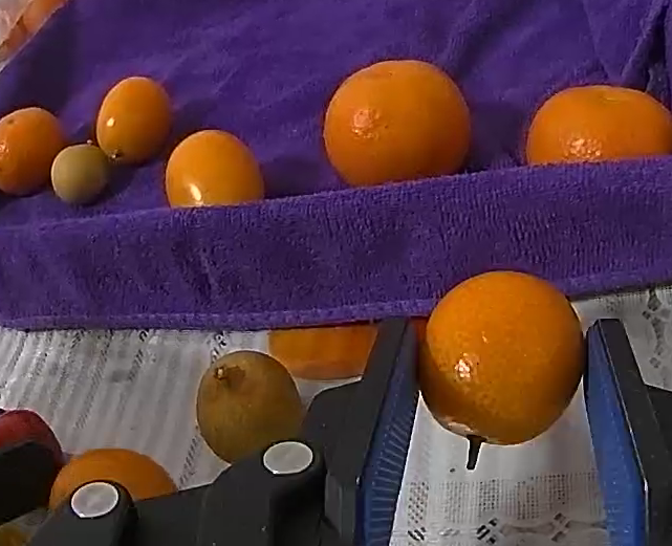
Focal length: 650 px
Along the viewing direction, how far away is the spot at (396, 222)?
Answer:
About 0.151 meters.
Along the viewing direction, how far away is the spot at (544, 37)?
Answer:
About 0.223 meters.
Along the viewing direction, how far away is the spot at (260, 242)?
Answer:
About 0.165 meters.
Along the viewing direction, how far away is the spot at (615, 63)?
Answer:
About 0.177 meters.
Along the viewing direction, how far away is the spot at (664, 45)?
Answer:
About 0.168 meters.
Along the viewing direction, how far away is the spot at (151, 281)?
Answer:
About 0.187 meters.
